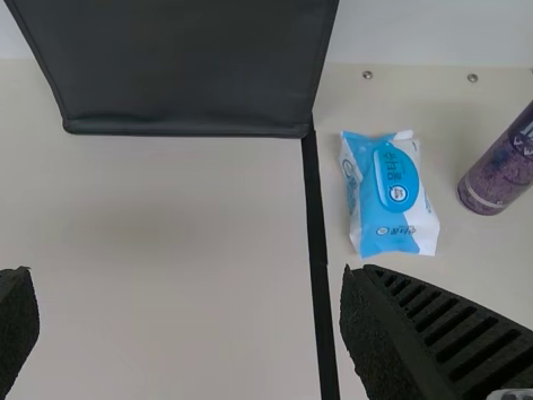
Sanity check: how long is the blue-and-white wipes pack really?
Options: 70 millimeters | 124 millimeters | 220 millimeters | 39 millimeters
124 millimeters
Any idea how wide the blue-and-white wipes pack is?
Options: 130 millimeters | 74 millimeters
74 millimeters
